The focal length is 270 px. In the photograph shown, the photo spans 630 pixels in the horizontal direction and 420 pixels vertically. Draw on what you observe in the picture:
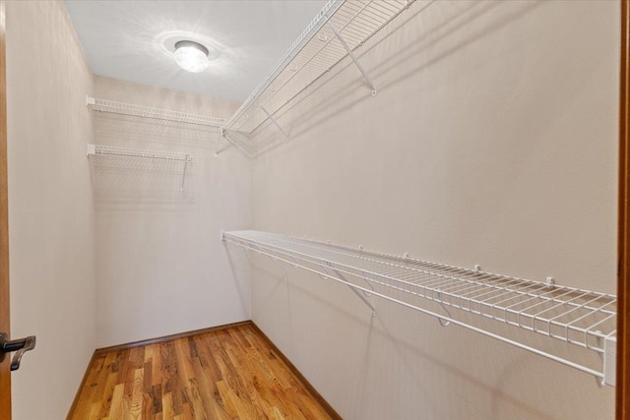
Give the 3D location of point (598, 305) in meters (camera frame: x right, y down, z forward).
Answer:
(0.65, 0.22, 0.63)

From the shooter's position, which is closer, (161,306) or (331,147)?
(331,147)

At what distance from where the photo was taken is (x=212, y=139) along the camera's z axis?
9.10ft

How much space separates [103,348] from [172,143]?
1.91 m

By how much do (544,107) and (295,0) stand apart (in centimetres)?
131

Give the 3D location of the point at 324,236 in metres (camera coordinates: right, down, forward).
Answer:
(0.06, 0.17, 1.68)

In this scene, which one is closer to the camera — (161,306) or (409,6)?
(409,6)

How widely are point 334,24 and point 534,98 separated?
0.96 metres

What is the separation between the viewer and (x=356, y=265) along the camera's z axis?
1175 millimetres

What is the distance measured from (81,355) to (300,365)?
1.51 m

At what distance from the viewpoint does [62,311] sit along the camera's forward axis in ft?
4.82

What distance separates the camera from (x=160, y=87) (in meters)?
2.54

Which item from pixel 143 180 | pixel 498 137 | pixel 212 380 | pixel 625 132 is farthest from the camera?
pixel 143 180

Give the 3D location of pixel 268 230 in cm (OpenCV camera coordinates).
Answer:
(-44, 19, 254)

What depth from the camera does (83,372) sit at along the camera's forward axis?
6.24 ft

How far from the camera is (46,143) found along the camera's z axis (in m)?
1.28

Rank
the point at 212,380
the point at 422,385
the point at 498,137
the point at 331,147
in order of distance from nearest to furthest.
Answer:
the point at 498,137, the point at 422,385, the point at 331,147, the point at 212,380

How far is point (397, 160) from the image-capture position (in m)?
1.18

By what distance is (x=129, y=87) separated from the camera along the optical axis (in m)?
2.43

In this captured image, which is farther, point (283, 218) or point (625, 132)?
point (283, 218)

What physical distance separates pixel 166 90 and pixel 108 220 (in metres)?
1.32

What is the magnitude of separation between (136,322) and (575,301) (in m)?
2.99

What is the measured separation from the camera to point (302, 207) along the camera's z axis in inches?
75.8
